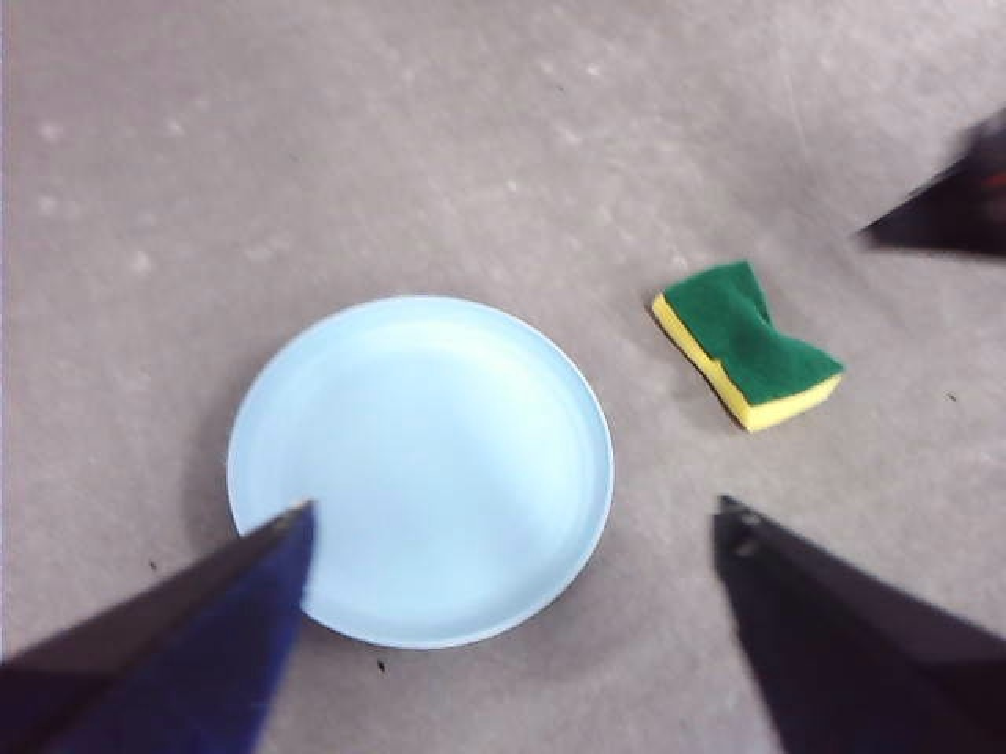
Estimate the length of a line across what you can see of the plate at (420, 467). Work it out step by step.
Actual span ≈ 19.9 cm
Opposite edges: (307, 330), (541, 608)
Span in the image = sqrt((541 - 307)^2 + (608 - 330)^2) = 363 px
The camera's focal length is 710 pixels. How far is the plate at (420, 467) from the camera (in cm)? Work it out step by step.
Distance = focal length * actual span / span in the image = 710 * 19.9 / 363 = 38.9 cm
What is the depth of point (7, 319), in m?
0.41
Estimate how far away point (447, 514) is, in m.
0.38
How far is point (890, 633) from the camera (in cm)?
8.3
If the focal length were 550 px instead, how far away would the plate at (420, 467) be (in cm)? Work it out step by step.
Distance = focal length * actual span / span in the image = 550 * 19.9 / 363 = 30.2 cm
